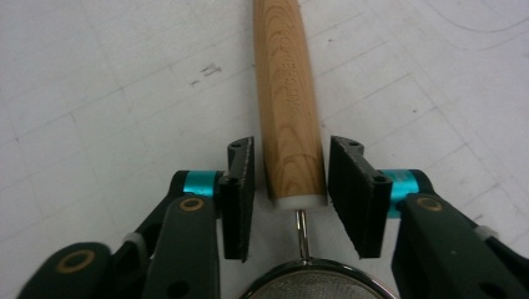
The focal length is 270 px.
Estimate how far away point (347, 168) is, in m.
0.079
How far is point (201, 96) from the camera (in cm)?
12.1
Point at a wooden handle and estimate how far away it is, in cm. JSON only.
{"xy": [292, 152], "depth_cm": 9.4}
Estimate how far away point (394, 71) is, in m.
0.124
